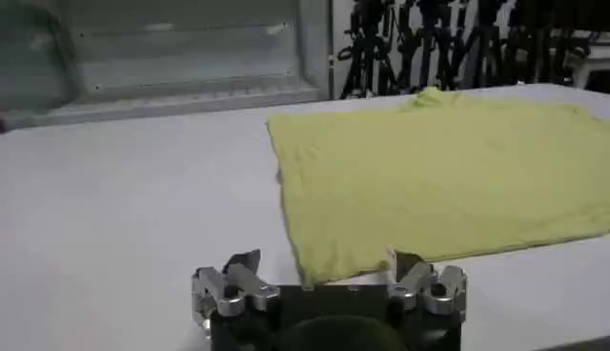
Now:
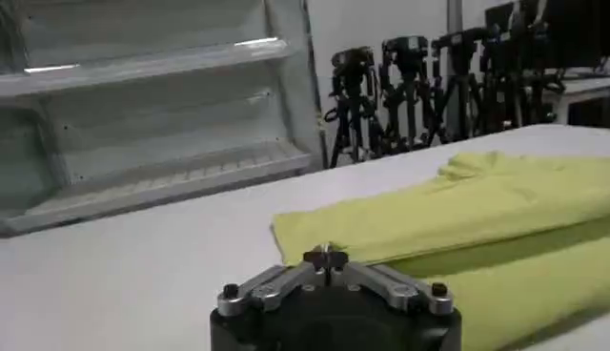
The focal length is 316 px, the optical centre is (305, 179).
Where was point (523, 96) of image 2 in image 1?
[546, 58]
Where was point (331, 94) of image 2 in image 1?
[347, 31]
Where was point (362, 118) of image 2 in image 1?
[375, 60]
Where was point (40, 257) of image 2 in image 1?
[70, 142]
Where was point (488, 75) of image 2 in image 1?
[512, 30]
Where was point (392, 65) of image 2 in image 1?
[414, 7]
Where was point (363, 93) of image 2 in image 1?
[379, 34]
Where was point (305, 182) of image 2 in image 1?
[305, 109]
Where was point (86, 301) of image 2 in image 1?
[111, 174]
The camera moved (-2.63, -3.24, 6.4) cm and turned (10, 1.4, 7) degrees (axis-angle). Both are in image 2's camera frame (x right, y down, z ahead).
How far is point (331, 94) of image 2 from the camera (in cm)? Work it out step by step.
Match in image 1: (347, 31)
Lens distortion: small
With the camera's turn undone = (347, 31) rotated by (-10, -1.4, -7) degrees = (323, 91)
Disparity in x = 323 - 331 = -8 px, too small to triangulate
Depth ≈ 126.8 cm
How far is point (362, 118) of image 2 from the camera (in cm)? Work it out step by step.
Match in image 1: (375, 60)
Lens distortion: small
With the camera's turn undone = (375, 60) rotated by (-10, -1.4, -7) degrees = (353, 113)
Disparity in x = 353 - 362 = -9 px, too small to triangulate
Depth ≈ 121.9 cm
